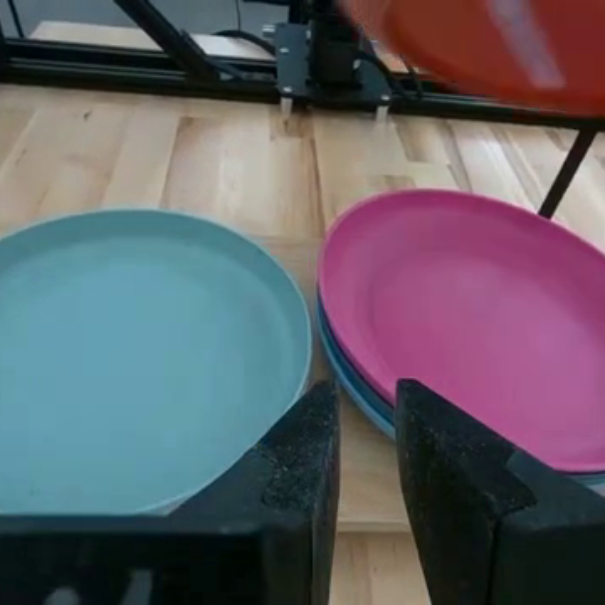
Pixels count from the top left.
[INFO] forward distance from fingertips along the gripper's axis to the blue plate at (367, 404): 133 millimeters.
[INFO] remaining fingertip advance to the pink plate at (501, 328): 201 millimeters.
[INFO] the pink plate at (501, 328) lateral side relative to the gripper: Right.
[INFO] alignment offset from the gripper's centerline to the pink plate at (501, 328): Right 96 millimeters, then down 71 millimeters.
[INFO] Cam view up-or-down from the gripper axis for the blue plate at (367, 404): Down.
